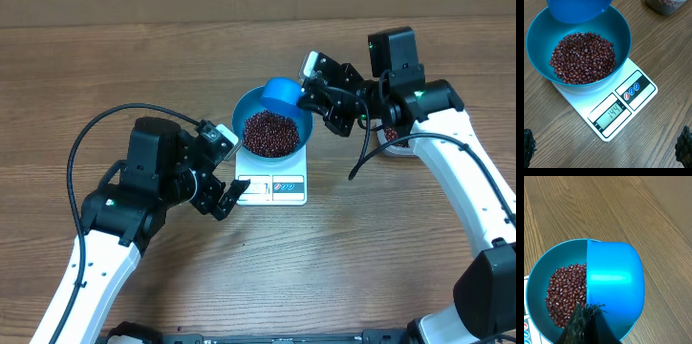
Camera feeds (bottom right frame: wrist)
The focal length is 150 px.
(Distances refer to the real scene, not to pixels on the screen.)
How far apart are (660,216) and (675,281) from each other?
201 millimetres

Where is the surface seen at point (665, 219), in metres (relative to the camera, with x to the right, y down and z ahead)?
(0.169, -0.121, 0.467)

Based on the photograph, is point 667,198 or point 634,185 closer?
point 667,198

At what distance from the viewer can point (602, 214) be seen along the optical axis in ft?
1.395

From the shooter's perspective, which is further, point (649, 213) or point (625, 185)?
point (625, 185)

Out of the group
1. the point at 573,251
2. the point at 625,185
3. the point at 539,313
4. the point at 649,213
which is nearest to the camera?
the point at 539,313

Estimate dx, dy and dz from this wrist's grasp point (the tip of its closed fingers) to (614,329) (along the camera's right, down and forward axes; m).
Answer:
(0.020, 0.070, 0.134)

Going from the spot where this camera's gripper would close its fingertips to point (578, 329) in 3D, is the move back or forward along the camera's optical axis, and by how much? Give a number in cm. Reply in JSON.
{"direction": "back", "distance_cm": 3.1}

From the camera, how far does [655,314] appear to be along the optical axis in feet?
1.075

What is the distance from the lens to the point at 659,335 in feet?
1.017

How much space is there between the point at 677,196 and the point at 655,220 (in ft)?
0.269

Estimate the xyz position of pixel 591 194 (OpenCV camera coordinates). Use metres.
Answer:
(-0.051, -0.199, 0.455)

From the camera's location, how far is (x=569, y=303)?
24.2 centimetres

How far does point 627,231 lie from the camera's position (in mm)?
416

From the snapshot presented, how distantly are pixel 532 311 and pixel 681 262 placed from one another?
1.180 feet

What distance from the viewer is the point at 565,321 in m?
0.235

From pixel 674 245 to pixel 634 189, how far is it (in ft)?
0.747

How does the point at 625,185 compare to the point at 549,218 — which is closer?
the point at 549,218

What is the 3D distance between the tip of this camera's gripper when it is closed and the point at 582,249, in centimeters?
18.7

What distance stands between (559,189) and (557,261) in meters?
0.283

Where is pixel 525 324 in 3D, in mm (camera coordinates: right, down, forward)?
(-145, 113, 250)

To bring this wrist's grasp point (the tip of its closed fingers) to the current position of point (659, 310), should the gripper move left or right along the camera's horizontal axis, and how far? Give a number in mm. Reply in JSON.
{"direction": "right", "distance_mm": 119}

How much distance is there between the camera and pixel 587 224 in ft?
1.311

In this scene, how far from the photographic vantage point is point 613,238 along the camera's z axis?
0.396m

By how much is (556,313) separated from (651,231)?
326 mm

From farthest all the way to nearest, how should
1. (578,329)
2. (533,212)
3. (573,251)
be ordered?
1. (533,212)
2. (573,251)
3. (578,329)

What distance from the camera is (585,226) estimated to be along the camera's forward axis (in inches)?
15.59
